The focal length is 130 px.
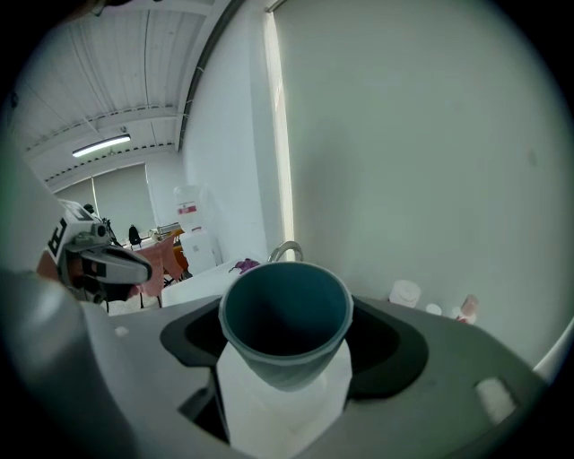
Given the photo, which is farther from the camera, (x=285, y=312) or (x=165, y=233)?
(x=165, y=233)

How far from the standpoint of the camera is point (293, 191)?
655 mm

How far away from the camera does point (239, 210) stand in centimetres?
78.6

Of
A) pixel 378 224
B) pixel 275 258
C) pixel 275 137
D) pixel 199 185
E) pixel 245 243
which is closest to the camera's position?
pixel 275 258

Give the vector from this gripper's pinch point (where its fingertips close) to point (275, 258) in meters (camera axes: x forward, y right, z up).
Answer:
(0.209, -0.020, -0.018)

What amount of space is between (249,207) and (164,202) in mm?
4274

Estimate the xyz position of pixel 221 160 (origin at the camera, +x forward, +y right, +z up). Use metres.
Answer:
(0.813, -0.444, 0.467)

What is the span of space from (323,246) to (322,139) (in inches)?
17.90

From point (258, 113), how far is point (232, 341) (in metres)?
0.729

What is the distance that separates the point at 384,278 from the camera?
0.429 meters

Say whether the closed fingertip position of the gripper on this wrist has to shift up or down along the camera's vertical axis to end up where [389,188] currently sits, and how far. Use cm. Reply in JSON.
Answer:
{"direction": "up", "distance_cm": 17.7}

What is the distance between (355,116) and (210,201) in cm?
139.6

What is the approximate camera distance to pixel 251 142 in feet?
1.717

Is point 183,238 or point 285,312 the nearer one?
point 285,312

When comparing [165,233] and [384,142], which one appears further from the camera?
[165,233]

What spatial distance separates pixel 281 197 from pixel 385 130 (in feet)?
1.685

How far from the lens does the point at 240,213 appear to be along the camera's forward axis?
30.85 inches

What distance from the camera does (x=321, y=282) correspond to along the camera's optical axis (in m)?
0.098

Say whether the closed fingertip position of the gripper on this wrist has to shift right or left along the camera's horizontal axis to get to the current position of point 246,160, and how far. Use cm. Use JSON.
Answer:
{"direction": "left", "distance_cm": 18.8}

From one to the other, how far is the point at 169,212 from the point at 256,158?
4.382 m

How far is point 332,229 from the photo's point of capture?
1.814 ft

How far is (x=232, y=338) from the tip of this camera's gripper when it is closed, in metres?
0.053

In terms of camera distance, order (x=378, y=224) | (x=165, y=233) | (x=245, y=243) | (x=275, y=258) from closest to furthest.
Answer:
(x=275, y=258), (x=378, y=224), (x=245, y=243), (x=165, y=233)

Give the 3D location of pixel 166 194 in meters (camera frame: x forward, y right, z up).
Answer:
(3.148, -3.556, 0.990)

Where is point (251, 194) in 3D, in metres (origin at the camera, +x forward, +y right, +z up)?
(0.634, -0.173, 0.163)

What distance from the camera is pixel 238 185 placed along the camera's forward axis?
2.344 ft

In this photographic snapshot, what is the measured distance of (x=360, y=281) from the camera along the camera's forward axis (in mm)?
506
